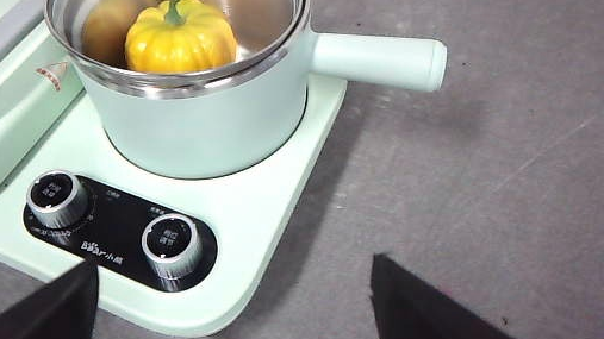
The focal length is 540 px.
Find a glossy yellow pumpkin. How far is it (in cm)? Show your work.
Position in the image: (181, 35)
Edge pixels: (125, 41), (230, 29)
Span in the image = √((230 − 125)² + (41 − 29)²) = 106 px
Real span ≈ 7.5 cm
Depth = focal length × real span / span in the image = 540 × 7.5 / 106 = 38.2 cm
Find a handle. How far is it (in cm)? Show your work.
Position in the image: (387, 61)
Edge pixels: (314, 53), (444, 67)
Span in the image = √((444 − 314)² + (67 − 53)²) = 131 px
Real span ≈ 7.6 cm
Depth = focal length × real span / span in the image = 540 × 7.6 / 131 = 31.3 cm
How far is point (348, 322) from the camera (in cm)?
34.1
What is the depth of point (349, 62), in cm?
32.7
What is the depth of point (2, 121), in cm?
35.7
